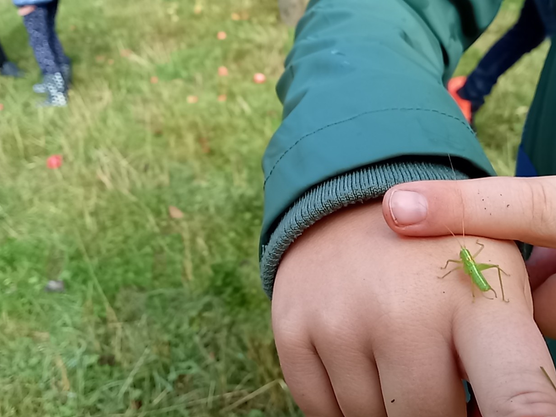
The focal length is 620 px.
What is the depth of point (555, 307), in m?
0.169
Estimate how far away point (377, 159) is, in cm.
17.7
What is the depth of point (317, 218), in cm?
17.4
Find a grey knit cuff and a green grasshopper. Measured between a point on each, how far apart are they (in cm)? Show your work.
Grey knit cuff: at (338, 200), depth: about 17.1 cm
Green grasshopper: at (474, 265), depth: about 15.4 cm
Offset across the image: about 3.6 cm
Depth offset = 17.1 - 15.4 = 1.7 cm
Straight-line distance = sqrt(offset across the image^2 + depth offset^2) = sqrt(3.6^2 + 1.7^2) = 4.0 cm
